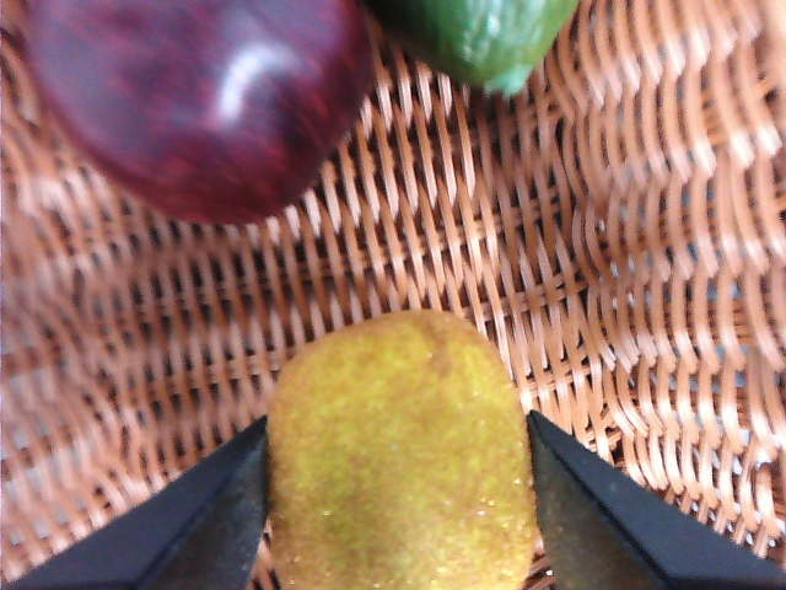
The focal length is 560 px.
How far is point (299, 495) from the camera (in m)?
0.099
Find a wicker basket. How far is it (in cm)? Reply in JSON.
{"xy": [593, 215], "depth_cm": 13.9}
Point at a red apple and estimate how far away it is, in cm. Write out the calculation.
Location: (211, 105)
Edges: (54, 111), (356, 111)
Size in pixels = 356 - 54 = 302 px
True size: about 5.1 cm
Depth = focal length * true size / size in pixels = 560 * 5.1 / 302 = 9.5 cm
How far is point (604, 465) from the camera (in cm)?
9.6
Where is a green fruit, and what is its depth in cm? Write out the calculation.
Location: (402, 472)
Edges: (269, 450), (528, 450)
Size in pixels = 528 - 269 = 259 px
True size: about 4.9 cm
Depth = focal length * true size / size in pixels = 560 * 4.9 / 259 = 10.6 cm
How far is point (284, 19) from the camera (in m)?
0.087
